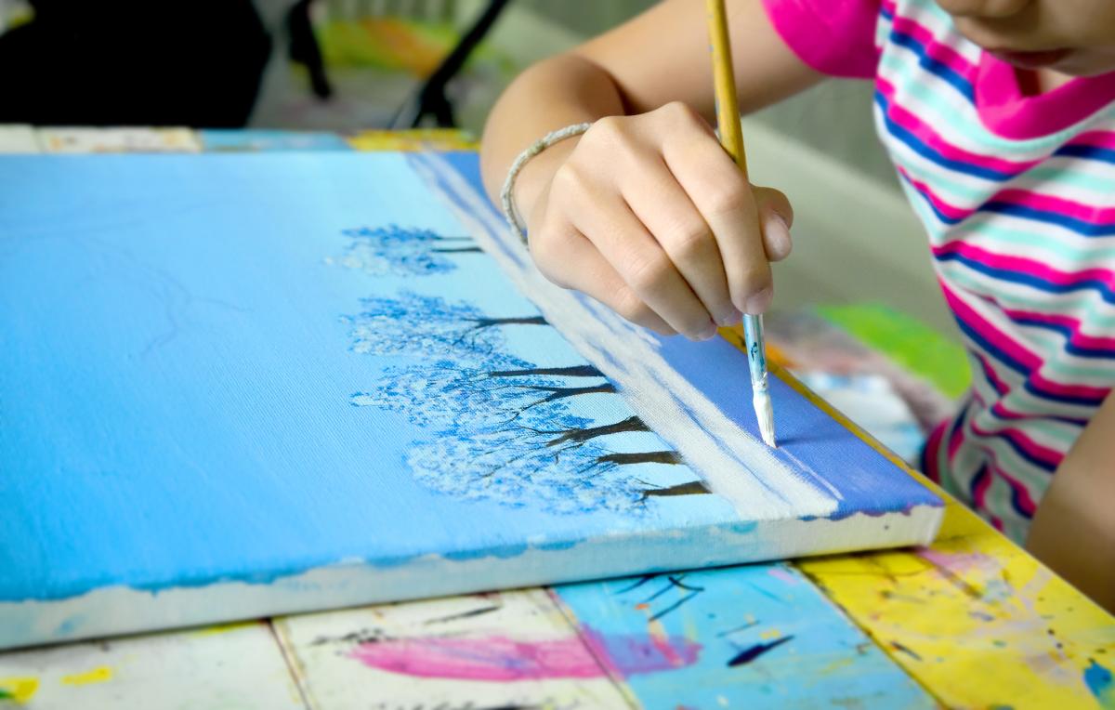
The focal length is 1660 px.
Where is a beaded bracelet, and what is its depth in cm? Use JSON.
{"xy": [518, 167], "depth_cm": 69.5}
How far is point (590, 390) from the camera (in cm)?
60.8
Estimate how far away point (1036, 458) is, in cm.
80.2
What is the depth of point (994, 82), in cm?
73.4
